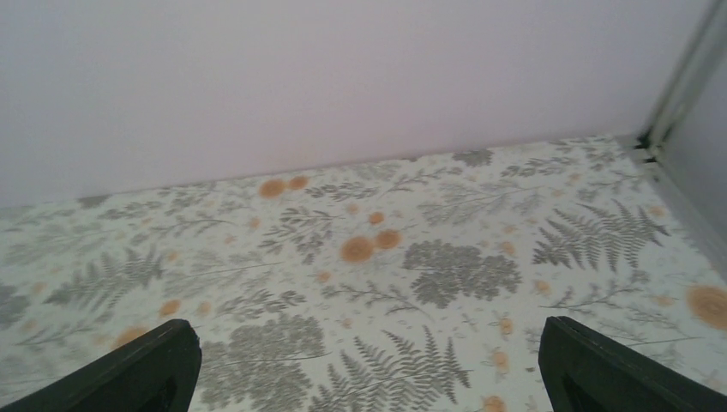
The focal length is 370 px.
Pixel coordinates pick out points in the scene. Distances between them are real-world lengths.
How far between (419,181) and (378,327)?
220mm

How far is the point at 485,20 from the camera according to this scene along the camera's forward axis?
410mm

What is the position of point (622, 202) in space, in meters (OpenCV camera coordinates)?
(0.316, -0.009, 0.447)

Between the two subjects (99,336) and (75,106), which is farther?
(75,106)

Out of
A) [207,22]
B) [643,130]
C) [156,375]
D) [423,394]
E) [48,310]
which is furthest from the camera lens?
[643,130]

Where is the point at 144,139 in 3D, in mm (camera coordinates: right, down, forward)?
(-314, -99, 520)

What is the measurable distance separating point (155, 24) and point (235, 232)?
26.2cm

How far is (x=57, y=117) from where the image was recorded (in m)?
0.49

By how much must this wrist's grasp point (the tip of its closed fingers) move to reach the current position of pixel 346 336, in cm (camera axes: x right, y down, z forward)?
(-2.1, 9.9, 28.8)

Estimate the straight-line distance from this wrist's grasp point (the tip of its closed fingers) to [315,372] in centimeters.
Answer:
30.2

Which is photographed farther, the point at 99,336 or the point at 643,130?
the point at 643,130

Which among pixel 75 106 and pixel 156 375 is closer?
pixel 156 375

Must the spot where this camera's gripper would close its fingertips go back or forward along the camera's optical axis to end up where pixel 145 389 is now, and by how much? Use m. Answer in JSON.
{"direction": "back", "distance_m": 0.019}

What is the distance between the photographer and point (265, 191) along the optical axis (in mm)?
552

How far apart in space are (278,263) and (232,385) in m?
0.15

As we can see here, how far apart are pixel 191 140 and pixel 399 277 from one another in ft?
1.16

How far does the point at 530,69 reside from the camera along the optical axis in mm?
459

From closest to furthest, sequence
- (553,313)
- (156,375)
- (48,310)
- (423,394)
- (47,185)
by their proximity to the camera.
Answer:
1. (156,375)
2. (423,394)
3. (553,313)
4. (48,310)
5. (47,185)

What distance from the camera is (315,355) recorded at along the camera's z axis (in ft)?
1.23

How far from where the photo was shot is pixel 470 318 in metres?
0.38

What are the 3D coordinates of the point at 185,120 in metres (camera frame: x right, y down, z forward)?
(-0.244, -0.121, 0.498)

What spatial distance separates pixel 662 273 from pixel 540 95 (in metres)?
0.26

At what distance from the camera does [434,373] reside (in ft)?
1.14

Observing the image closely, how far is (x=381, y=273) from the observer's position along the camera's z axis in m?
0.43

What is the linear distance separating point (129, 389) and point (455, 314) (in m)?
0.35

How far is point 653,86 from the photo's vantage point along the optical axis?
1.591 feet

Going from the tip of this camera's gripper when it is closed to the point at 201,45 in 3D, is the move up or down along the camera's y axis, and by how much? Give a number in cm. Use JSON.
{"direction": "up", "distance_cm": 22.2}
